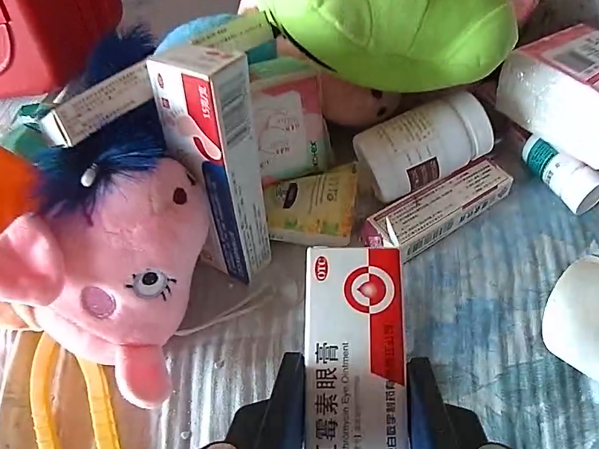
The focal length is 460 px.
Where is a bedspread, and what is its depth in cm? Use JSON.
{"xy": [502, 315], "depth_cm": 24.0}
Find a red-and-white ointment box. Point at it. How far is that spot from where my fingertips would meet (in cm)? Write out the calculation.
Where the fingertips would meet: at (350, 371), depth ≈ 13.1 cm
Red-and-white ointment box: at (355, 382), depth ≈ 10.8 cm
Forward = object depth - fingertip depth = 10.8 - 13.1 = -2.3 cm
Right of the fingertips ≈ 0.1 cm
Down from the fingertips ≈ -0.3 cm
Distance = √(forward² + right² + down²) = √((-2.3)² + 0.1² + (-0.3)²) = 2.3 cm
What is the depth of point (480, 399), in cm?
21.3
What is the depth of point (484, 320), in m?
0.239
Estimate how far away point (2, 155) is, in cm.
16.8
